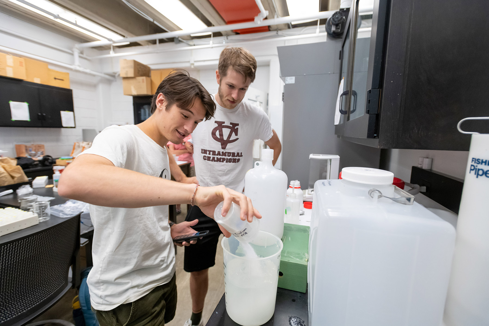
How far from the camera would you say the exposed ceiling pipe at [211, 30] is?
The camera depth at the exposed ceiling pipe at [211, 30] is 126 inches.

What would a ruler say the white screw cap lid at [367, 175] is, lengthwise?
At full length, the white screw cap lid at [367, 175] measures close to 6 inches.

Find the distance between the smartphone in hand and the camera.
In camera coordinates, the smartphone in hand has a depth of 41 inches.

